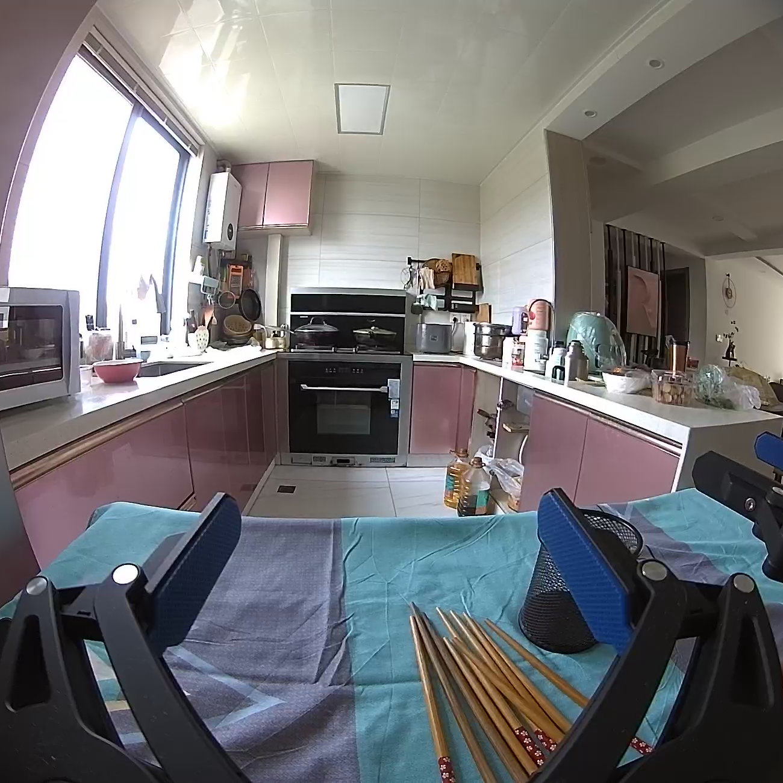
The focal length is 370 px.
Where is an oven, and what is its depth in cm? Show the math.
Pixel: (347, 406)
Endpoints: (343, 465), (345, 355)
Span in the image = √((345 − 343)² + (465 − 355)²) = 110 px
True span ≈ 73.3 cm
Depth = focal length × true span ÷ span in the image = 370 × 73.3 ÷ 110 = 246.6 cm
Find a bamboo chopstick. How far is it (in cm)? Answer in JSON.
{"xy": [420, 634], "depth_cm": 22.2}
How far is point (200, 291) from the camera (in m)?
2.129
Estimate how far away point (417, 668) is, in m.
0.199
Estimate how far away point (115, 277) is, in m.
1.400
